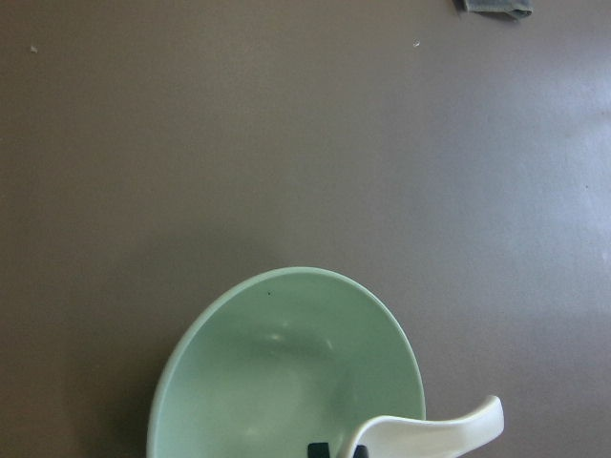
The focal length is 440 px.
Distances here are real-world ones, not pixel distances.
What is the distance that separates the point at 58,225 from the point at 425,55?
1.008ft

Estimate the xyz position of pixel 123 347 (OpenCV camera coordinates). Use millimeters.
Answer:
(-86, 55, 210)

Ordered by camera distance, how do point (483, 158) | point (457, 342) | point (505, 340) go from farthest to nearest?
point (483, 158) → point (505, 340) → point (457, 342)

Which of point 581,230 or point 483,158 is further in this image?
point 581,230

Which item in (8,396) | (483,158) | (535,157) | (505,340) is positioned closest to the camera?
(8,396)

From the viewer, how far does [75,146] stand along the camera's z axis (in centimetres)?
21.7

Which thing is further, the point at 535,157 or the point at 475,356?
the point at 535,157

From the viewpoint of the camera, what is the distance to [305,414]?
0.804 ft

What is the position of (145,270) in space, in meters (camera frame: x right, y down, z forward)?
(-0.080, 0.019, 0.222)

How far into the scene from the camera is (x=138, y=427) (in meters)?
0.206

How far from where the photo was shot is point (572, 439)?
374 mm

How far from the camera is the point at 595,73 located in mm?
539

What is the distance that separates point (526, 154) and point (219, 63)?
1.004 ft

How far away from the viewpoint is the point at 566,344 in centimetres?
39.6

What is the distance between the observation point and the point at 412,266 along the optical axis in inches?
12.51

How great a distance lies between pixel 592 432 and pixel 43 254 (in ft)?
1.481

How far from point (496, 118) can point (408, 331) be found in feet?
0.749

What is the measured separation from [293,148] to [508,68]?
11.00 inches

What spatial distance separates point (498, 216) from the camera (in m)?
0.381

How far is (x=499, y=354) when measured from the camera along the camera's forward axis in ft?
1.139

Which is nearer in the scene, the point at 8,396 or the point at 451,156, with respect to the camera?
the point at 8,396

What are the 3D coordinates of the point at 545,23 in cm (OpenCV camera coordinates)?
(26.9, -23.4, 49.6)

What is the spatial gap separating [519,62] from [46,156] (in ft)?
1.437
